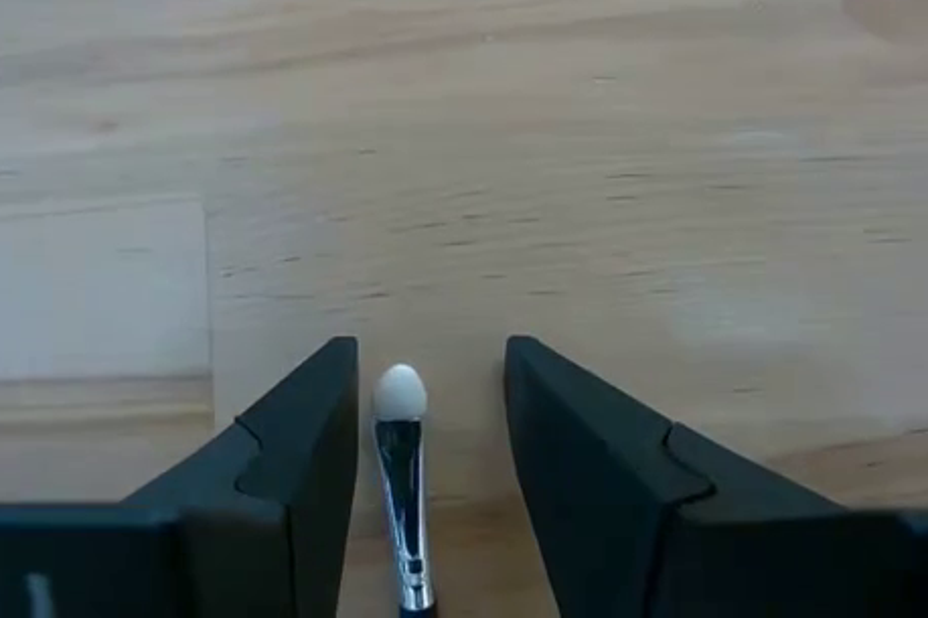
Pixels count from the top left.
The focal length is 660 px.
**Question:** What is the vertical displacement of the brush from the gripper axis in the gripper's own frame in meters?
**Answer:** down 0.005

**Question:** distance left right from fingers to the brush in meters?
**Answer:** left 0.006

**Question:** how far away is the brush from the camera in this shot
Use meters. Just the number.
**Answer:** 0.114

